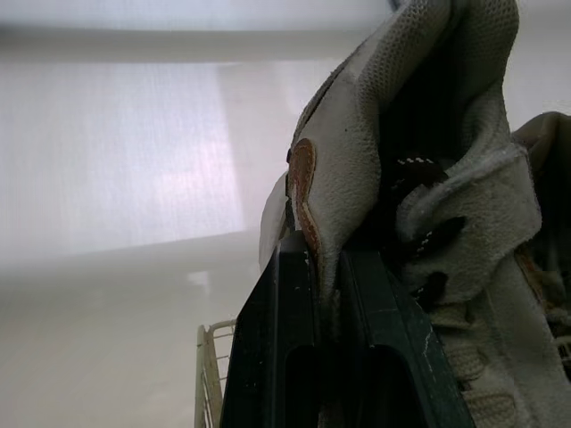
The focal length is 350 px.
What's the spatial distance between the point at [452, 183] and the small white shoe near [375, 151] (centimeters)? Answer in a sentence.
In the real scene, the point at [452, 183] and the small white shoe near [375, 151] are separated by 1.7 centimeters, point to point.

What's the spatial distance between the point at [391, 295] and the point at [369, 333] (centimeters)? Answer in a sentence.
In the real scene, the point at [391, 295] and the point at [369, 333] are separated by 1.0 centimeters, point to point.

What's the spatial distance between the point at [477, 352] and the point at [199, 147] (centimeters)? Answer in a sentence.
In the real scene, the point at [477, 352] and the point at [199, 147] are separated by 69.2 centimeters, point to point.

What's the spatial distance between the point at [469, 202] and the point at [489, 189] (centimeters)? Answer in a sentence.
In the real scene, the point at [469, 202] and the point at [489, 189] are separated by 0.5 centimeters, point to point.

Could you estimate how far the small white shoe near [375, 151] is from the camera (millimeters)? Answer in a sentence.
Seen from the camera, the small white shoe near [375, 151] lies at a depth of 77 millimeters.

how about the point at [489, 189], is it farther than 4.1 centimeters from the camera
Yes.

